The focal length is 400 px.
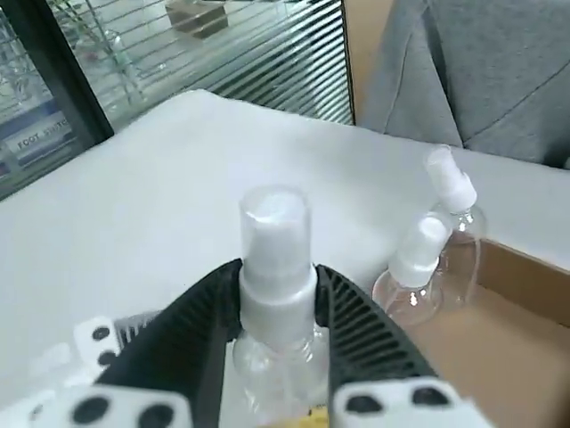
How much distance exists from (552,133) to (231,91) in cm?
61.0

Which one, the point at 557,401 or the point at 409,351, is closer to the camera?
the point at 409,351

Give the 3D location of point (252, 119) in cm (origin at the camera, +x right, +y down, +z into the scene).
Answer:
(-6.5, -15.0, 63.1)

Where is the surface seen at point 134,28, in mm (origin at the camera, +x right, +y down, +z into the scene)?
(-254, -297, 644)

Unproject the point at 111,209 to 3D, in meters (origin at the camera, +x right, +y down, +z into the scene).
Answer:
(-0.234, -0.005, 0.519)

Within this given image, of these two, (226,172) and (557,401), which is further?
(226,172)

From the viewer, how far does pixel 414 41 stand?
0.408m

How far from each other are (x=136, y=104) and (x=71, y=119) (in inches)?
4.47

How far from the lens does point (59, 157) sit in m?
0.622

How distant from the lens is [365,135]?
54.1cm

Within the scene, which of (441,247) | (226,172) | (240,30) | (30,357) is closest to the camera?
(441,247)

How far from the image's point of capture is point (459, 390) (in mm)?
280

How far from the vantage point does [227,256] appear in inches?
16.56

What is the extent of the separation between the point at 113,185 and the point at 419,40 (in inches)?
16.87

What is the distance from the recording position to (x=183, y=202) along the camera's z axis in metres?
0.502

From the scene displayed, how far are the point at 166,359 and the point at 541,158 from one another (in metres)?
0.461

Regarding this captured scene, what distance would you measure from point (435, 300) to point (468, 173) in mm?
180

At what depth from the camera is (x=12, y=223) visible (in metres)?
0.538

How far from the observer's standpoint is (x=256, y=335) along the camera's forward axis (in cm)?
13.7

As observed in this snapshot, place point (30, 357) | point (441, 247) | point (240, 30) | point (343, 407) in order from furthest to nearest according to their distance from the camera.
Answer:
point (240, 30)
point (30, 357)
point (441, 247)
point (343, 407)

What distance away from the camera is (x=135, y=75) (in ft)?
2.201

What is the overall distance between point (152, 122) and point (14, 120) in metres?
0.195
